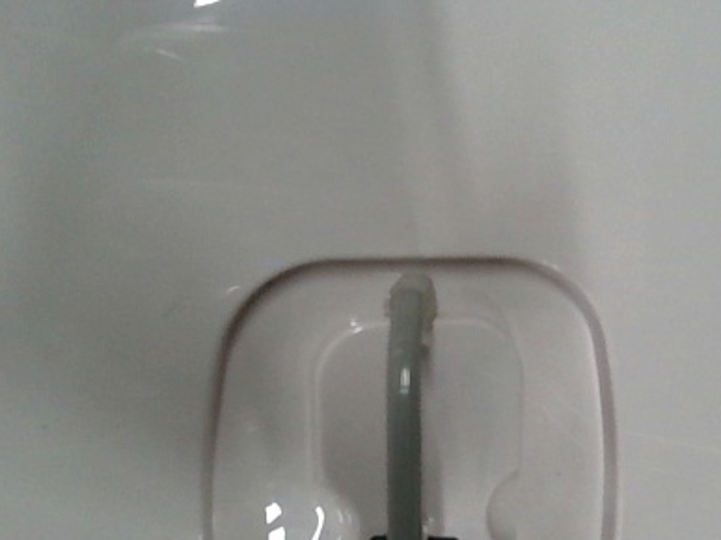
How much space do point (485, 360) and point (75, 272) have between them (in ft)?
0.295

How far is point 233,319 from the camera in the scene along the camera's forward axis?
0.529 feet

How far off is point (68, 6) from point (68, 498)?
100 mm

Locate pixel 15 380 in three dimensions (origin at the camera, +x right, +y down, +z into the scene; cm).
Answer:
(-7.0, 2.3, 15.7)

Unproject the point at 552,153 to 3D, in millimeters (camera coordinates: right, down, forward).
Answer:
(43, -26, 161)

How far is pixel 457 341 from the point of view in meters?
0.166

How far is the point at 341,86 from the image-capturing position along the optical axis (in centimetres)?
15.7

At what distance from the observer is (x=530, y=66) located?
15.8cm

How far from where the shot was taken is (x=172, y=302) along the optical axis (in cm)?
16.0

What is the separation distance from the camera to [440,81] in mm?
157

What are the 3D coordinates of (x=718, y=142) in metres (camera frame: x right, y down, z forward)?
(0.084, -0.030, 0.163)

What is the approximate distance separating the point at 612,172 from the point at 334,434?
0.088 metres

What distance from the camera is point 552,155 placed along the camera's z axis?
0.529 feet

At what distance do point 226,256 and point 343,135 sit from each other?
3.6 centimetres

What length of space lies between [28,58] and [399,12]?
2.85 inches

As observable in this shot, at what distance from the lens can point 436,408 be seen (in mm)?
165

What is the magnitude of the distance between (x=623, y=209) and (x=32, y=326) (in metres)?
0.131

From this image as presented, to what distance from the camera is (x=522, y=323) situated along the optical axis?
0.547 feet
